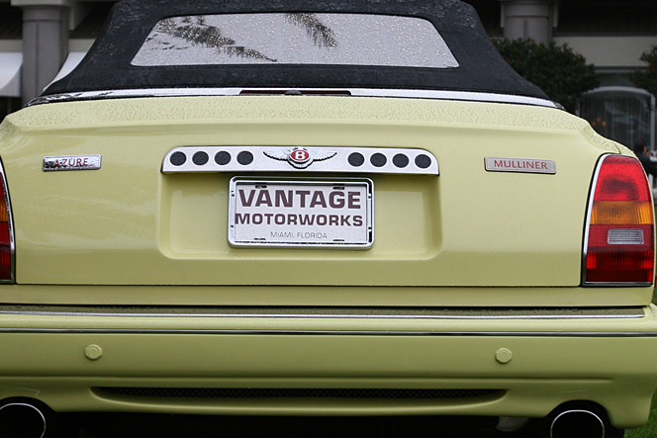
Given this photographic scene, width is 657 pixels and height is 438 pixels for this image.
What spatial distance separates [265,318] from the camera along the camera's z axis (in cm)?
274

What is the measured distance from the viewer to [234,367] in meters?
2.71

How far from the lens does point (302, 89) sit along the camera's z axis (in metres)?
3.30

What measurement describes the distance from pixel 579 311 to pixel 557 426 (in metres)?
0.39

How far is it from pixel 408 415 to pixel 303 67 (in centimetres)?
126

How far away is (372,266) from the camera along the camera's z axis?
2795 millimetres

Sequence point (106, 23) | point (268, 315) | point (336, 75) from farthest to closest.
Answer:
point (106, 23) > point (336, 75) > point (268, 315)

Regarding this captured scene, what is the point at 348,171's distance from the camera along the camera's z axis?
9.27 ft

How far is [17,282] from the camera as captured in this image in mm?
2802

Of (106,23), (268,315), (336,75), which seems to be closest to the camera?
(268,315)

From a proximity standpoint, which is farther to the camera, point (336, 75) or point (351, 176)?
point (336, 75)

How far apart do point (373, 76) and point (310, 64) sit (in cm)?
27

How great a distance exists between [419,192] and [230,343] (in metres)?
0.65

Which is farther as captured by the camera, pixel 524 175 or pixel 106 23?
pixel 106 23

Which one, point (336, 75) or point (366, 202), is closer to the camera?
point (366, 202)

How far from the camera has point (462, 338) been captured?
9.02 feet

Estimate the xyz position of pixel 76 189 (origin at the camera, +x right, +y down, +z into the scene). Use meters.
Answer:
(-0.68, -0.08, 2.83)

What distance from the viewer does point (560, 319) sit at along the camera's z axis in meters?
2.80

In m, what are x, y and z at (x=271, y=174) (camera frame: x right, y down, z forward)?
(-0.15, -0.12, 2.83)

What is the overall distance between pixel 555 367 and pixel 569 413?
210mm

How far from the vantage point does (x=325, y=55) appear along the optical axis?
369 centimetres

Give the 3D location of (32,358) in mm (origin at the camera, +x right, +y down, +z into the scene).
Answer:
(-763, 359, 2732)

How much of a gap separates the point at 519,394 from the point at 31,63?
3538cm
